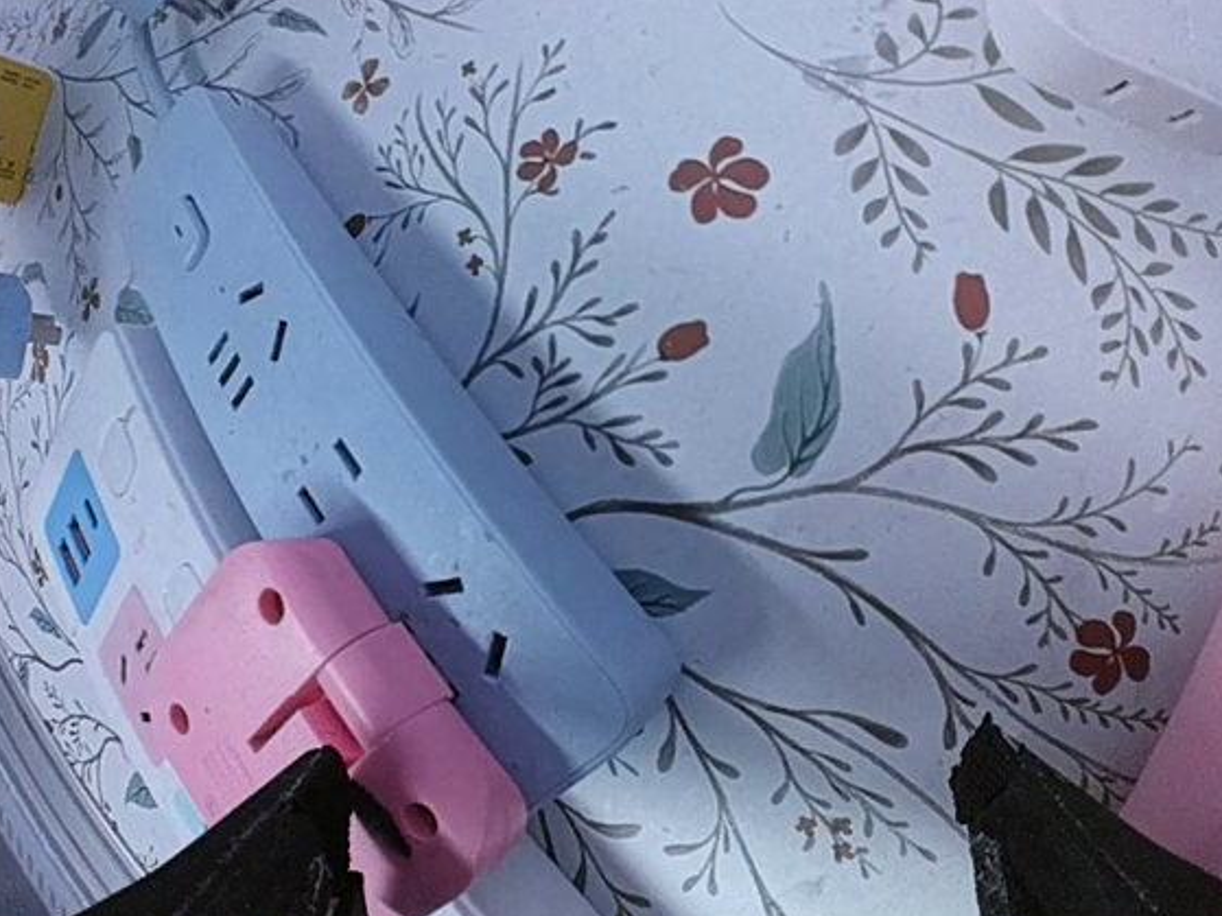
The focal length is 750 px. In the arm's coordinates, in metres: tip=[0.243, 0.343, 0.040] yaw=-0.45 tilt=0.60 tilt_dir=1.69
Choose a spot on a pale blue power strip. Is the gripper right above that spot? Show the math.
Pale blue power strip: at (346, 433)
Going straight down, the gripper lands at: (721, 718)
Offset right in the picture ≈ -0.057 m
Offset up in the picture ≈ 0.051 m
Picture right, in the arm's axes = (cos(yaw), sin(yaw)) = (cos(-0.45), sin(-0.45)) = (0.900, -0.435)
Picture up, in the arm's axes = (-sin(yaw), cos(yaw)) = (0.435, 0.900)
Move = offset right × picture right + offset up × picture up = -0.057 × (0.900, -0.435) + 0.051 × (0.435, 0.900) = (-0.029, 0.071) m
Goal = tip + move = (0.243, 0.343) + (-0.029, 0.071) = (0.214, 0.414) m
Distance to move = √((-0.029)² + 0.071²) = 0.077 m
Lined up (within 0.02 m)? 0.077 ≥ 0.02, so no
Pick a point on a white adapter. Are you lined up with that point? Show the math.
White adapter: at (1142, 7)
Going straight down, the gripper lands at: (721, 718)
Offset right in the picture ≈ 0.073 m
Offset up in the picture ≈ 0.106 m
Picture right, in the arm's axes = (cos(yaw), sin(yaw)) = (cos(-0.45), sin(-0.45)) = (0.900, -0.435)
Picture up, in the arm's axes = (-sin(yaw), cos(yaw)) = (0.435, 0.900)
Move = offset right × picture right + offset up × picture up = 0.073 × (0.900, -0.435) + 0.106 × (0.435, 0.900) = (0.112, 0.064) m
Goal = tip + move = (0.243, 0.343) + (0.112, 0.064) = (0.355, 0.407) m
Distance to move = √(0.112² + 0.064²) = 0.129 m
Lined up (within 0.02 m)? 0.129 ≥ 0.02, so no
